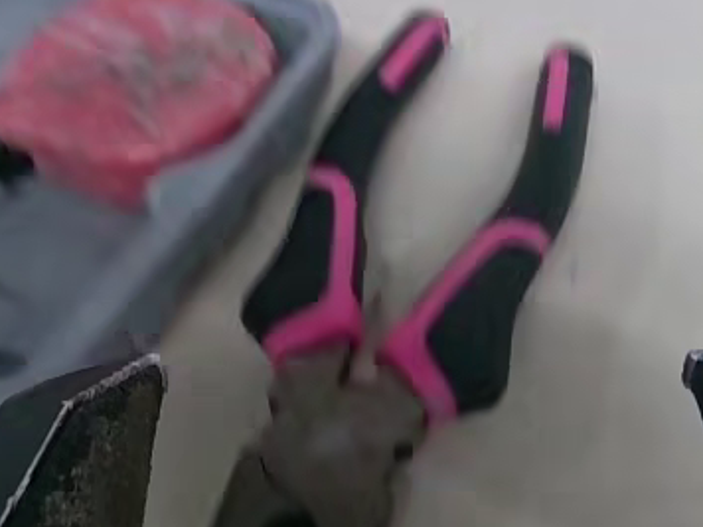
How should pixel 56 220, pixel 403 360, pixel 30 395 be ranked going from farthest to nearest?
pixel 56 220 → pixel 403 360 → pixel 30 395

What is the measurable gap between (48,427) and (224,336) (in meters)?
0.088

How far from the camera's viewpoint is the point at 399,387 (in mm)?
136

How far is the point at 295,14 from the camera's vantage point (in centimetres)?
20.1

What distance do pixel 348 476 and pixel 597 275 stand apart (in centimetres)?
7.0

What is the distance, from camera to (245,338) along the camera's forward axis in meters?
0.154

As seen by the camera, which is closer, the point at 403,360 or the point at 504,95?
the point at 403,360

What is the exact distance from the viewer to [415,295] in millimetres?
160

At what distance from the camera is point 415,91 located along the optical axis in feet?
0.644

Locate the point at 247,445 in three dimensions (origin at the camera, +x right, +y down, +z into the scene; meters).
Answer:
(-0.019, 0.033, 0.139)

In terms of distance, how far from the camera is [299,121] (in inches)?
7.14

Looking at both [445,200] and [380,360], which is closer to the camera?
[380,360]

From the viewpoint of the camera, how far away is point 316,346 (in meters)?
0.140

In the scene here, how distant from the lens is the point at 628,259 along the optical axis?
0.163 m

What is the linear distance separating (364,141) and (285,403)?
0.221 feet

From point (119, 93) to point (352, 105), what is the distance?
0.171ft

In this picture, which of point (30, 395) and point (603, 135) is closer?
point (30, 395)

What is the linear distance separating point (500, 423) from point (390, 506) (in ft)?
0.091

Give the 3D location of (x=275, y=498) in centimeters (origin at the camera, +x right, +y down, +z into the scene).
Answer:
(-1.3, 3.8, 12.4)

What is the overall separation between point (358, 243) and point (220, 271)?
32mm

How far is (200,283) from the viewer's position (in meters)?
0.163

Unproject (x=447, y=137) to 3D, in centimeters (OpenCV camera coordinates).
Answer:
(2.3, -3.0, 19.1)

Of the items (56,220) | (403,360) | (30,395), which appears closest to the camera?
(30,395)
